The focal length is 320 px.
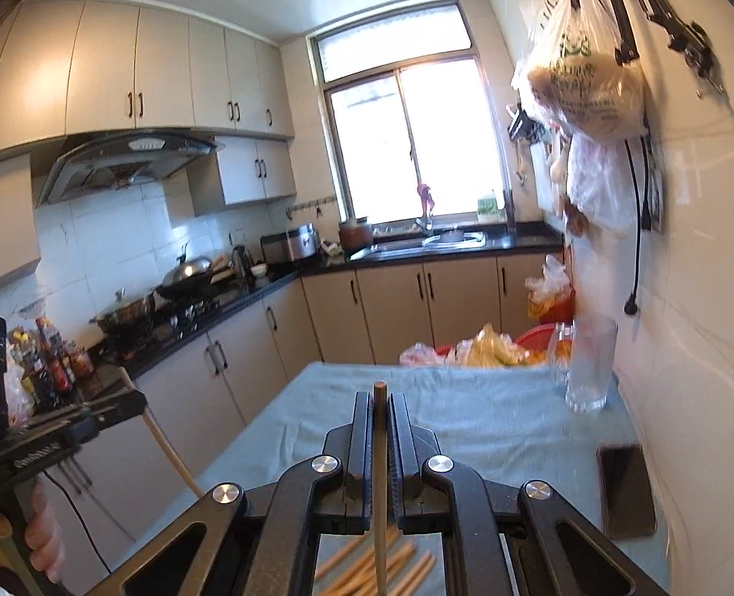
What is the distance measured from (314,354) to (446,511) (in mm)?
1906

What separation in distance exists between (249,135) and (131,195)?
812 mm

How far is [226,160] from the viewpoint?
5.171 ft

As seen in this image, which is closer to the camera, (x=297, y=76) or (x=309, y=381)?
(x=309, y=381)

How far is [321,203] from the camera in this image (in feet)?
7.24

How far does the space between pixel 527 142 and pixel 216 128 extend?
67.83 inches

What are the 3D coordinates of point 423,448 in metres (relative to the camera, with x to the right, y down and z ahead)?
(0.017, 0.045, 0.086)

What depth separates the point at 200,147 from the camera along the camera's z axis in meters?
1.22

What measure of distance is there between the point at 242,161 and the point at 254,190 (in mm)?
204

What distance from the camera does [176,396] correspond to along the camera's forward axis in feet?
3.24

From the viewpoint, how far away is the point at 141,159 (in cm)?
100.2

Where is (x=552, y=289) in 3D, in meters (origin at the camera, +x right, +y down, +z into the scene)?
(0.742, -0.046, 1.121)

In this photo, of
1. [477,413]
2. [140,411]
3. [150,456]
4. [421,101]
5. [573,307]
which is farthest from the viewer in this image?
[421,101]

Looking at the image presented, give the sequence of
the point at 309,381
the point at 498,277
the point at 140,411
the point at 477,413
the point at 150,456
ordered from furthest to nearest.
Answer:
the point at 498,277
the point at 150,456
the point at 309,381
the point at 477,413
the point at 140,411

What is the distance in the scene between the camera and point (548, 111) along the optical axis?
46.1cm

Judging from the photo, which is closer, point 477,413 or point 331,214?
point 477,413

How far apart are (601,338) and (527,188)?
61.71 inches

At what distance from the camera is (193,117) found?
1.23 meters

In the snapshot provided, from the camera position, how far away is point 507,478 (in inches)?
13.71

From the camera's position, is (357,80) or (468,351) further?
(357,80)

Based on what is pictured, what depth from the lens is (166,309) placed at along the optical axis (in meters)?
1.39

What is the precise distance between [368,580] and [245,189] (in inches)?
76.04

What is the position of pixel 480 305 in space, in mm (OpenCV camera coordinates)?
(560, 31, 1502)
